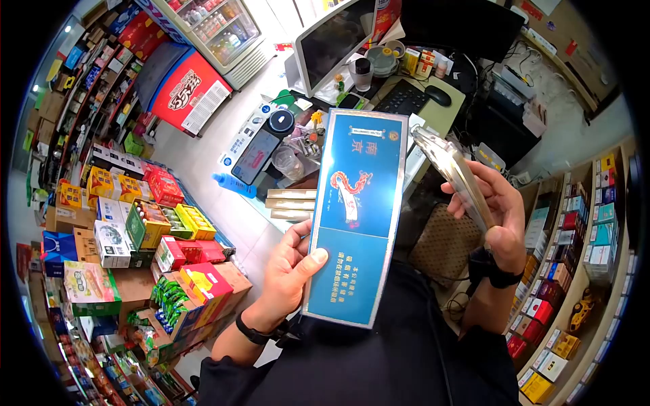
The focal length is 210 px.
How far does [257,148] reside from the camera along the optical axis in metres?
0.54

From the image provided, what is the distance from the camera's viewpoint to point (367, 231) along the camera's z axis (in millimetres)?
236

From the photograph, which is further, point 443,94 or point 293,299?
point 443,94

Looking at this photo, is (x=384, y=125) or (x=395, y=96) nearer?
(x=384, y=125)

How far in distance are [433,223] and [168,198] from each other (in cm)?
201.9

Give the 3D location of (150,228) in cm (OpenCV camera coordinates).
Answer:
(-106.4, 15.7, 92.7)

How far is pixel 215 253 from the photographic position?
1398mm

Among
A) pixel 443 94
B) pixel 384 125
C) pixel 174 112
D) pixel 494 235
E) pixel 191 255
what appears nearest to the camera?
pixel 494 235

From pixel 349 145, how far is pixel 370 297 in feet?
0.61

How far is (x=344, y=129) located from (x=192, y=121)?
2155mm

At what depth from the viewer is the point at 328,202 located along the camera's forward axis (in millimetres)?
248

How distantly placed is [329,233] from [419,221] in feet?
5.11

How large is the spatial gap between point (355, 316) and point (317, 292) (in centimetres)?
6.1

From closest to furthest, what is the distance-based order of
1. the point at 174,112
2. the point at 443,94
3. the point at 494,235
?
1. the point at 494,235
2. the point at 443,94
3. the point at 174,112

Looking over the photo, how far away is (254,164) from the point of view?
21.54 inches

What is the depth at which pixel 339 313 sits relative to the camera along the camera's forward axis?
0.24 meters

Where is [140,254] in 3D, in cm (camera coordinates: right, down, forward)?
(-112.9, 31.7, 86.4)

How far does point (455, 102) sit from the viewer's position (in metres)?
0.61

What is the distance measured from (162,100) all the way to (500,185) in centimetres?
208.7

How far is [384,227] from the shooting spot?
9.14 inches

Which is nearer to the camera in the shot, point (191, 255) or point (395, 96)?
point (395, 96)

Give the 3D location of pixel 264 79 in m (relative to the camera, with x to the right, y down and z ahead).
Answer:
(-0.676, -1.363, 1.944)

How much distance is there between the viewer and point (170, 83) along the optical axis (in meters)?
1.17
